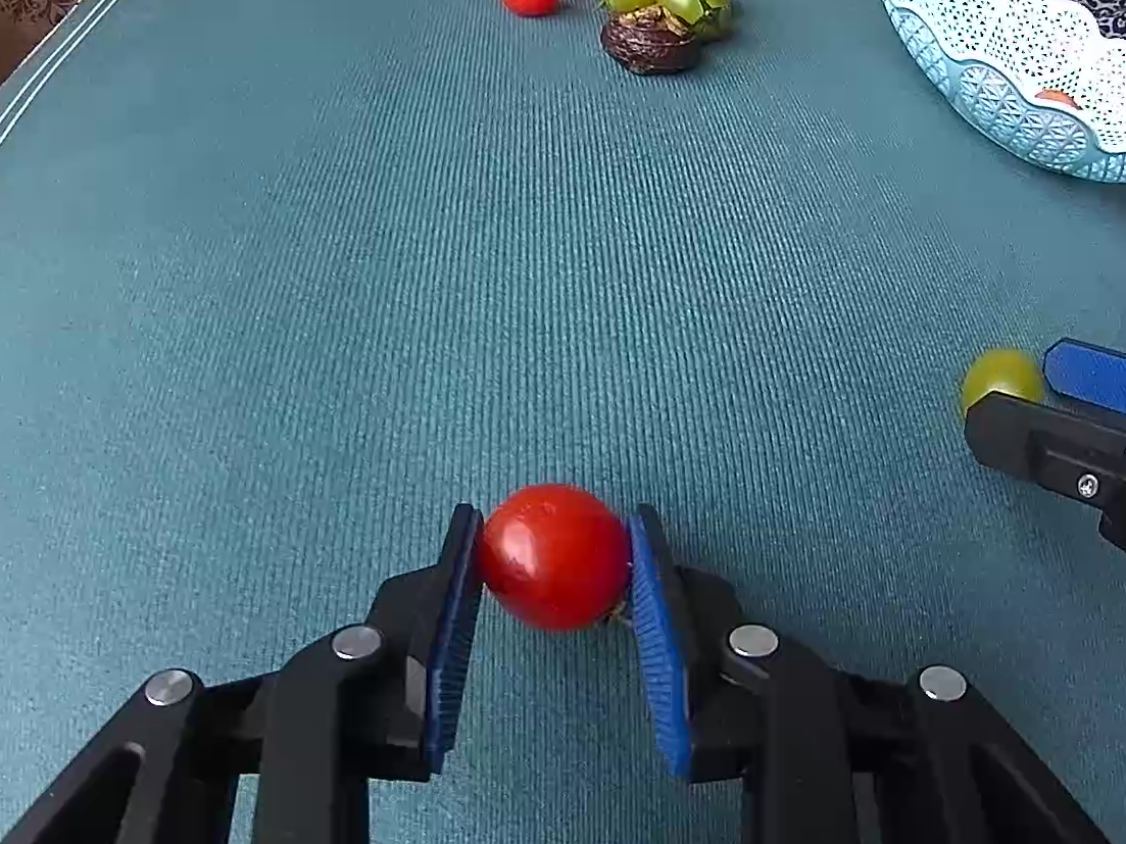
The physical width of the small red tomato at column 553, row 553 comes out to 2.8 centimeters.
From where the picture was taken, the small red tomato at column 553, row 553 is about 10.6 centimeters away.
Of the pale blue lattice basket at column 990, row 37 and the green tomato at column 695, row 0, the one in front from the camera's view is the green tomato.
